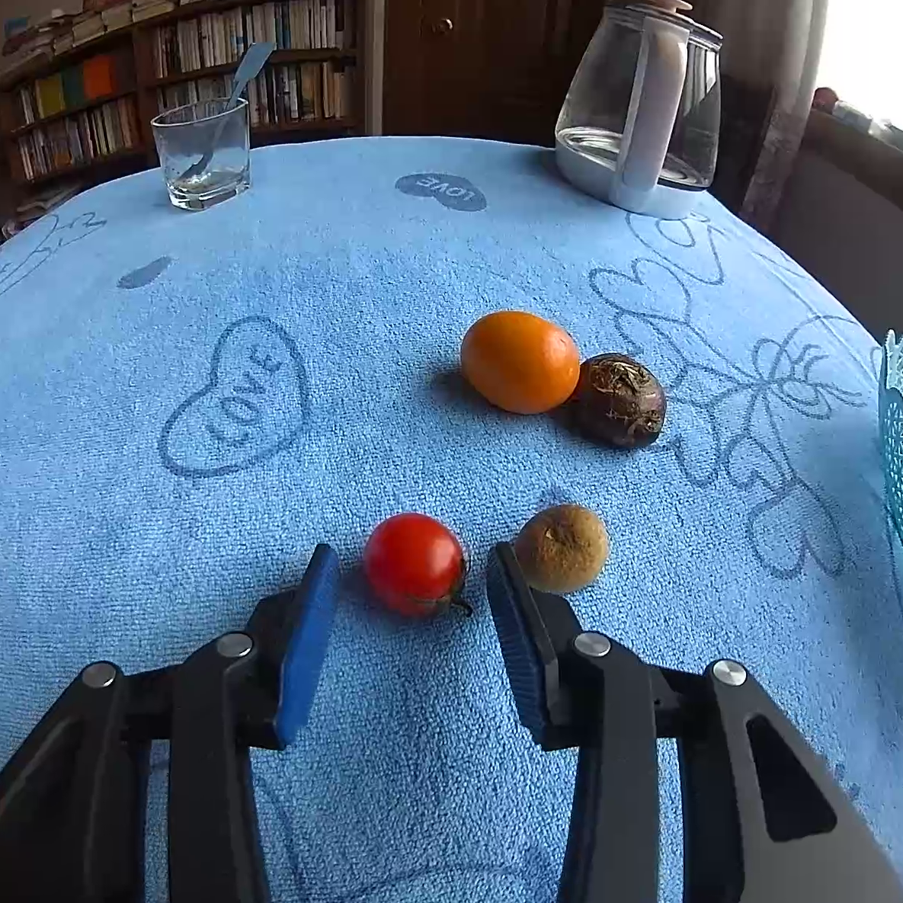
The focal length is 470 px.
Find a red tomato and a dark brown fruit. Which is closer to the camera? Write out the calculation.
Red tomato: pixel (411, 557), depth ≈ 11.0 cm
Dark brown fruit: pixel (618, 405), depth ≈ 15.3 cm
Comparison: 11.0 < 15.3
Closer: red tomato
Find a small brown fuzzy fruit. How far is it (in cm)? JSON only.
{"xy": [563, 543], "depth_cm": 11.7}
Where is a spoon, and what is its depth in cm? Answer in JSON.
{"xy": [250, 65], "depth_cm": 21.5}
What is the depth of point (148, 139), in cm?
128.7
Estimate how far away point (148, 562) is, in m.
0.124
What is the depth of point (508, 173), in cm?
34.6
